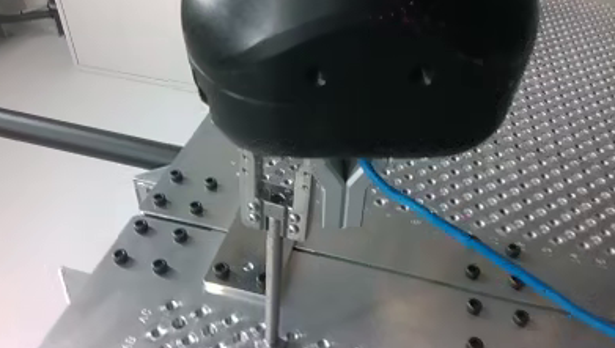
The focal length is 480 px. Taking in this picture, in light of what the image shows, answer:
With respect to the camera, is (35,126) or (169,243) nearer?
(169,243)

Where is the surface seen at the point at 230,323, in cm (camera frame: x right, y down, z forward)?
(-4.9, 9.5, 30.0)

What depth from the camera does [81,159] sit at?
4.927 feet

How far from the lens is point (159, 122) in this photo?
163.9 centimetres

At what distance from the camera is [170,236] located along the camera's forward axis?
0.351 metres

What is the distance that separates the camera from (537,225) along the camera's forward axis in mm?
387

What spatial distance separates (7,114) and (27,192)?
40.22 inches

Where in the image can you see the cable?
(478, 243)

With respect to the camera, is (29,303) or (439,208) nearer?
(439,208)

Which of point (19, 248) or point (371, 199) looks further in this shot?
point (19, 248)

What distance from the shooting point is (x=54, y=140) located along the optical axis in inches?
18.97

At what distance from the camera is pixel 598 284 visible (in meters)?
0.346

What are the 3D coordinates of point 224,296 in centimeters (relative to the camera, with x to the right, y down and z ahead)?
(-5.5, 8.1, 31.4)

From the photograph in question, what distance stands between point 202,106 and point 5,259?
2.628 feet

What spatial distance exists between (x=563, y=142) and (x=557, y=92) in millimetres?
105

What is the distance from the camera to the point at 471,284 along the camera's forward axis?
33.8 centimetres

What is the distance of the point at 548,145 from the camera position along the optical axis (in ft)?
1.560

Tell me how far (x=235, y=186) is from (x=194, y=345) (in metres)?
0.145
